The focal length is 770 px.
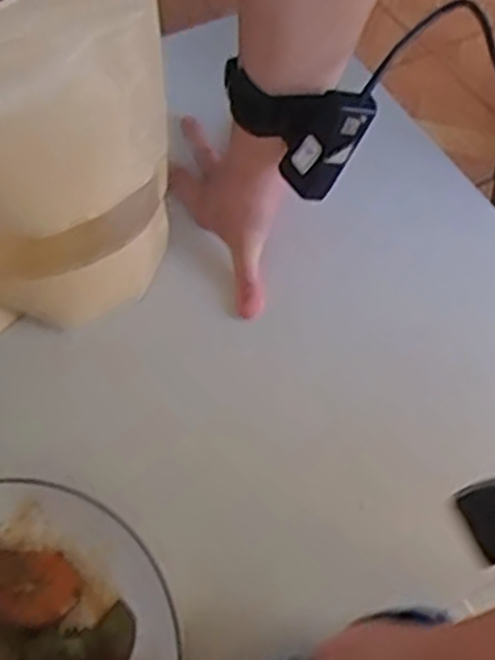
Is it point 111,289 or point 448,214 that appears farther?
point 448,214

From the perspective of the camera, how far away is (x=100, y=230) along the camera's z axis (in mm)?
492

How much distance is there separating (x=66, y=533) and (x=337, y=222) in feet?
1.017

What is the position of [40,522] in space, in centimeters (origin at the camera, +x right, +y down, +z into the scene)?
(-13.0, 11.9, 47.5)

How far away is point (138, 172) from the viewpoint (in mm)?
485

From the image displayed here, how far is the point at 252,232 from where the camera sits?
56.3cm

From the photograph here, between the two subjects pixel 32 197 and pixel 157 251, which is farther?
pixel 157 251

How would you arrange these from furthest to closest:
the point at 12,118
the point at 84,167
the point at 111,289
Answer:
the point at 111,289
the point at 84,167
the point at 12,118

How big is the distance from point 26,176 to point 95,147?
45mm

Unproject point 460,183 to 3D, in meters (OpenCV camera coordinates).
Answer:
(0.165, -0.116, 0.608)

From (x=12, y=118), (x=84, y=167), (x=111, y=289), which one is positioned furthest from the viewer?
(x=111, y=289)

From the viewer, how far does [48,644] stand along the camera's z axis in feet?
1.405

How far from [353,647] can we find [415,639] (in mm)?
34

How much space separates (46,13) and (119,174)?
0.380 feet

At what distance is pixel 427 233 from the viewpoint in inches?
24.18

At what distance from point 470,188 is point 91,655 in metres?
0.430

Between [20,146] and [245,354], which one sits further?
[245,354]

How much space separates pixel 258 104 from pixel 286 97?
0.029 m

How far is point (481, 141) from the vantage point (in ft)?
4.211

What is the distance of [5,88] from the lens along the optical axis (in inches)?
15.65

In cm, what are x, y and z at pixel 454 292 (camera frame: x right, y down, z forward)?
(15.9, -3.1, 60.8)

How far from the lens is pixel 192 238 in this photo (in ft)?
2.031

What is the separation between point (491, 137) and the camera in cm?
128.2
